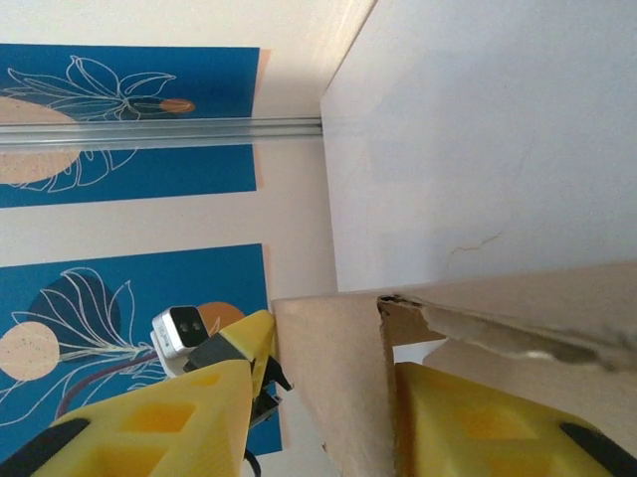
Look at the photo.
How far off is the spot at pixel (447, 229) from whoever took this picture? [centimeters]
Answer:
Roughly 34.6 centimeters.
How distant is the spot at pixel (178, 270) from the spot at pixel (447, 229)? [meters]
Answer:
Looks like 0.567 meters.
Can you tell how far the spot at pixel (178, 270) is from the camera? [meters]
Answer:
Estimated at 0.758 meters.
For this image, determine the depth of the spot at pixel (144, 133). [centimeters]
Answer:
The depth is 74.8 centimeters.
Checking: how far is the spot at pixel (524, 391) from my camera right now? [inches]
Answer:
Depth: 10.4 inches.
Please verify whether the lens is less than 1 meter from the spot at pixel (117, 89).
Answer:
yep
